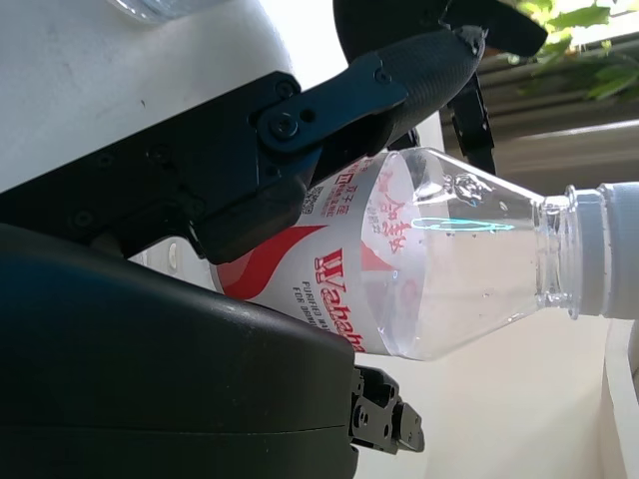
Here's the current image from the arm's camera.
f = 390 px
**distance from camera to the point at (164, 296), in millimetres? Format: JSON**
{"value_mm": 57}

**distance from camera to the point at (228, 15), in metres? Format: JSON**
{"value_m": 0.189}

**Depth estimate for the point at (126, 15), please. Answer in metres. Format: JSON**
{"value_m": 0.143}

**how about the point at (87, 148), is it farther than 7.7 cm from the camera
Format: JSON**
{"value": true}

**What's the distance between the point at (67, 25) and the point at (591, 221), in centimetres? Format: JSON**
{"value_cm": 16.1}

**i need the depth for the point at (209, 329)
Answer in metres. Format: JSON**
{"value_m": 0.060}

